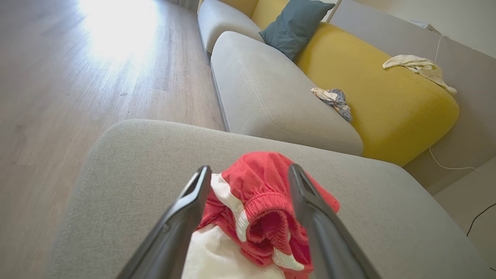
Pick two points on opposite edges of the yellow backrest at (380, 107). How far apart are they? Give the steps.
Real size ≈ 91.5 cm
Edges: (296, 58), (436, 141)
Size in the image = √((436 − 296)² + (141 − 58)²) = 163 px
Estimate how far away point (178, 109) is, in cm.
102.6
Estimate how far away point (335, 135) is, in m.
0.753
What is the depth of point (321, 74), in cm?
113.8
